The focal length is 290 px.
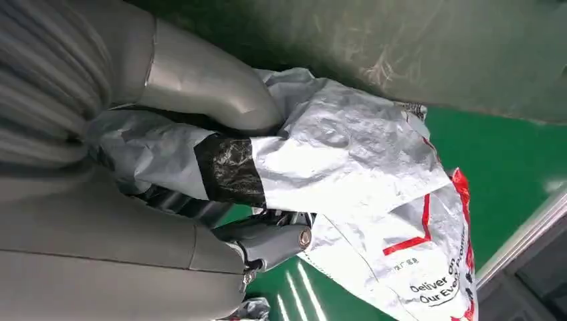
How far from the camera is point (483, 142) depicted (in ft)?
0.886

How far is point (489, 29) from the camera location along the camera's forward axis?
172mm

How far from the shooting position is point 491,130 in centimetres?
26.2

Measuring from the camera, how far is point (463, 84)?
0.209m

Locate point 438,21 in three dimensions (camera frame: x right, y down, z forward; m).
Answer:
(0.087, -0.080, 0.162)

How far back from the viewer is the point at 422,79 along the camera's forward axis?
197 mm

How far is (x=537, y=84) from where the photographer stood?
225 millimetres

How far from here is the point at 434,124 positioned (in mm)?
233

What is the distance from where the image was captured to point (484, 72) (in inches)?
7.99

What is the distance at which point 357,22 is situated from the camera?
0.508 ft
